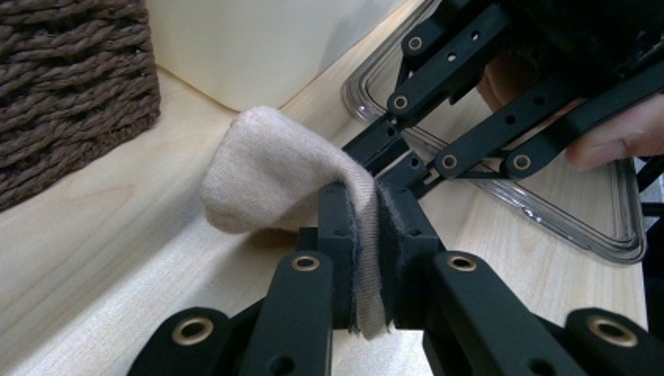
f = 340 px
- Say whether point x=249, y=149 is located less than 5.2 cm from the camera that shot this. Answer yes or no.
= no
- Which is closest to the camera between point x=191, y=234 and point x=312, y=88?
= point x=191, y=234
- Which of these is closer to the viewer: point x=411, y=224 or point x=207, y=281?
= point x=411, y=224
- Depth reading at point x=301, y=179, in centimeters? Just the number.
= 9.3
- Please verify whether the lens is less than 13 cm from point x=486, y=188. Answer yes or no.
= no
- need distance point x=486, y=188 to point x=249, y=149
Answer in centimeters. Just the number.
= 15.5
